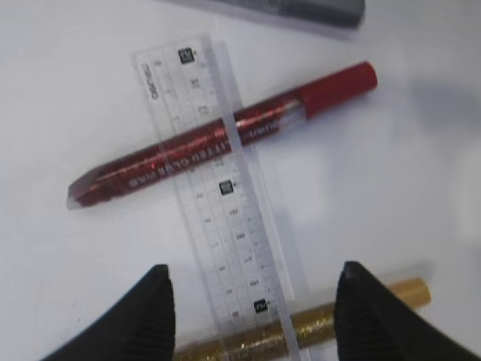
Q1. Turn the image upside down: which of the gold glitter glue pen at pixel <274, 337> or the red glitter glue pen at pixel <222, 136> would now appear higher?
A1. The gold glitter glue pen.

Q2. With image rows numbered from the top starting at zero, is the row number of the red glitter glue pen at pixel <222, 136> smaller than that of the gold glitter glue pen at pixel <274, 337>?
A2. Yes.

